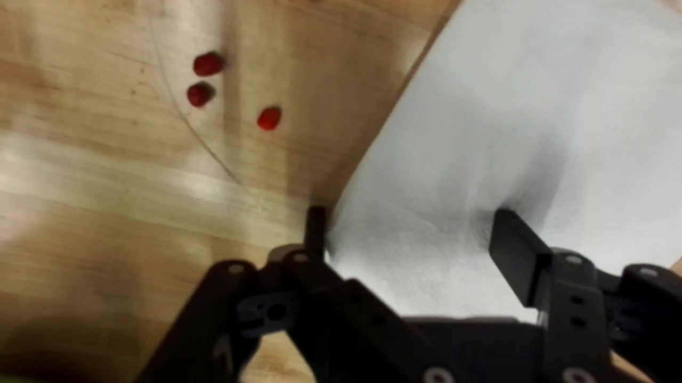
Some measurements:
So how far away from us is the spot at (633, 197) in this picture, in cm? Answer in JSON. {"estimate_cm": 15.8}
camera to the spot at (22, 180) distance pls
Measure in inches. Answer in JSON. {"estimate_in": 6.1}
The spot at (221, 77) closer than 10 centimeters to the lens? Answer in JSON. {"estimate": false}
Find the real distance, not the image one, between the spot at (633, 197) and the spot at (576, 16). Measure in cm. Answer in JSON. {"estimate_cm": 7.8}
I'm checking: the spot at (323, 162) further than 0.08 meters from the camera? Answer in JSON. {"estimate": true}
